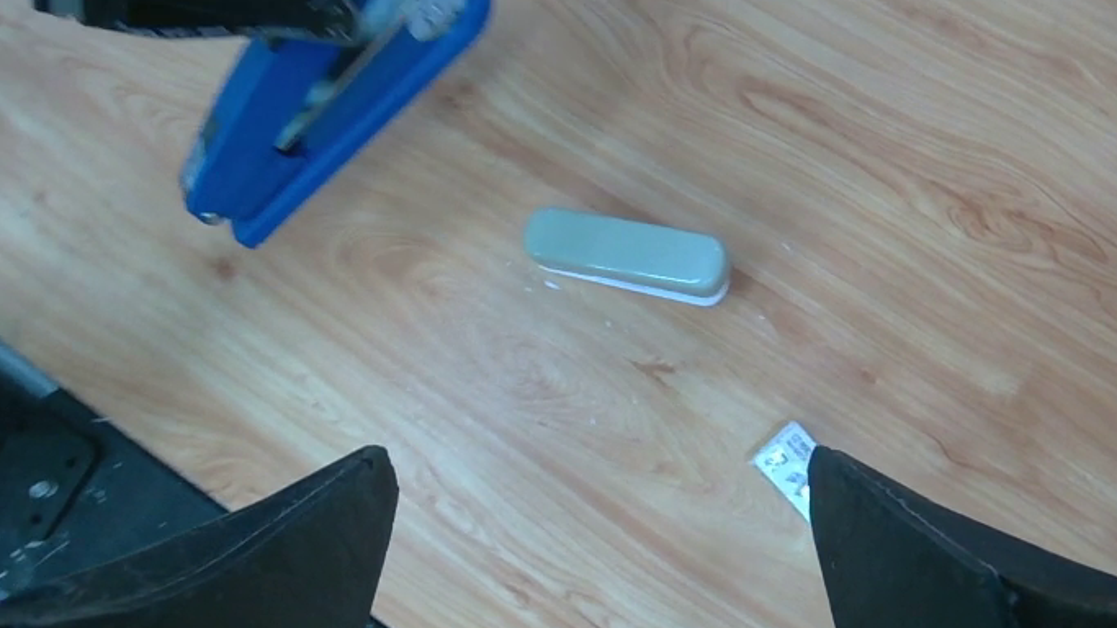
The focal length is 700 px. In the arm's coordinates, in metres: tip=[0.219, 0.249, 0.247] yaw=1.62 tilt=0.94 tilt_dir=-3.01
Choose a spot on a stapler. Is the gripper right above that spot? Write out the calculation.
Stapler: pixel (345, 53)
Going straight down, the gripper lands at: (640, 436)
Error right in the picture ~ -0.105 m
Error up in the picture ~ 0.149 m
Picture right, in the arm's axes = (cos(yaw), sin(yaw)) = (cos(1.62), sin(1.62)) = (-0.049, 0.999)
Picture up, in the arm's axes = (-sin(yaw), cos(yaw)) = (-0.999, -0.049)
Move = error right * picture right + error up * picture up = -0.105 * (-0.049, 0.999) + 0.149 * (-0.999, -0.049) = (-0.144, -0.112) m
Target = tip + move = (0.219, 0.249) + (-0.144, -0.112) = (0.075, 0.137) m
Distance to move = sqrt((-0.144)**2 + (-0.112)**2) = 0.182 m
Lined up (within 0.02 m)? 0.182 >= 0.02, so no
